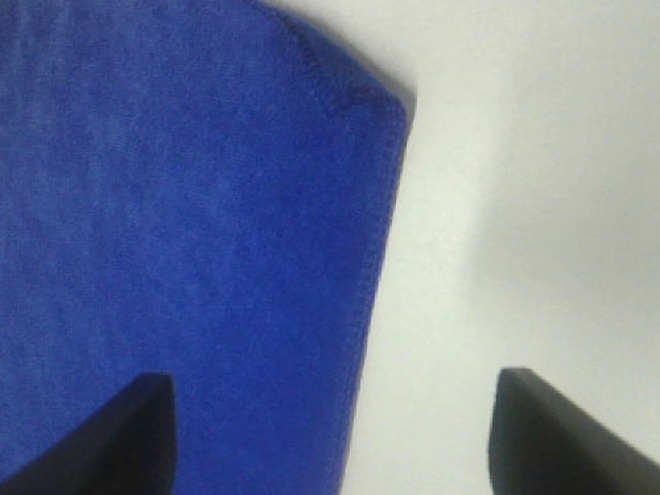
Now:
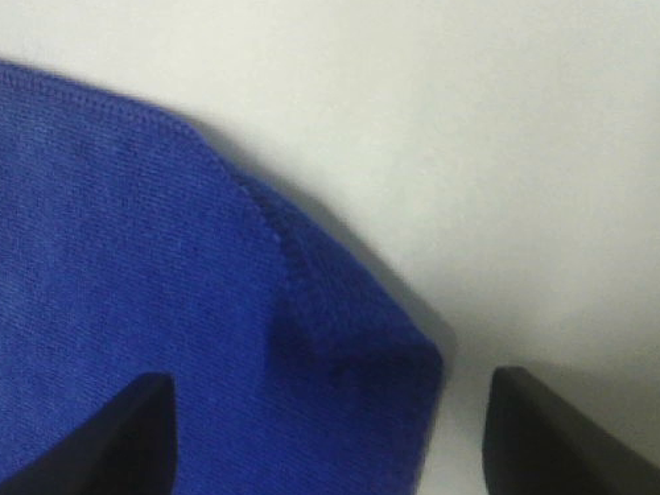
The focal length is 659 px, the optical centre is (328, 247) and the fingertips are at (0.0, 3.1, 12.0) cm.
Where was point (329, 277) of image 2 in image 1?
[330, 60]
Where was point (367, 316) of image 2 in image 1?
[354, 80]
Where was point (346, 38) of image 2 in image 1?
out of view
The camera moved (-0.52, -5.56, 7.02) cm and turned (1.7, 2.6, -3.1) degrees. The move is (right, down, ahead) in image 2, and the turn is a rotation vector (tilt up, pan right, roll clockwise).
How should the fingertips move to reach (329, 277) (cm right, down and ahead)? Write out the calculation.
Same point in image 1: (330, 60)
Lens distortion: small
Without the rotation = (330, 60) rotated by (-1.7, -2.6, 3.1) degrees = (310, 80)
Parallax in y = 80 - 277 = -197 px
Pixels from centre = 80 - 247 = -167 px
Depth = (focal length · move down - pixels from centre · move ahead) / parallax = (659 · (-5.56) - (-167) · 7.02) / (-197) = (-3664.04 - (-1172.34)) / (-197) = -2491.7 / (-197) = 12.6 cm
Right of the camera = (x - centre x) · depth / focal length = (329 - 328) · 12.6 / 659 = 0.0 cm
Down from the camera = (y - centre y) · depth / focal length = (277 - 247) · 12.6 / 659 = 0.6 cm
From the fingertips = (right, down, depth) - fingertips = (0.0, 0.6, 12.6) - (0.0, 3.1, 12.0) = (0.0, -2.5, 0.6) cm
Between the fingers? no
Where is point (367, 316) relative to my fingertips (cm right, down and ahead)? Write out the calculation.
Same point in image 1: (354, 80)
Lens distortion: small
Without the rotation = (354, 80) rotated by (-1.7, -2.6, 3.1) degrees = (332, 102)
Parallax in y = 102 - 316 = -214 px
Pixels from centre = 102 - 247 = -145 px
Depth = (focal length · move down - pixels from centre · move ahead) / parallax = (659 · (-5.56) - (-145) · 7.02) / (-214) = (-3664.04 - (-1017.9)) / (-214) = -2646.14 / (-214) = 12.4 cm
Right of the camera = (x - centre x) · depth / focal length = (367 - 328) · 12.4 / 659 = 0.7 cm
Down from the camera = (y - centre y) · depth / focal length = (316 - 247) · 12.4 / 659 = 1.3 cm
From the fingertips = (right, down, depth) - fingertips = (0.7, 1.3, 12.4) - (0.0, 3.1, 12.0) = (0.7, -1.8, 0.4) cm
Between the fingers? maybe
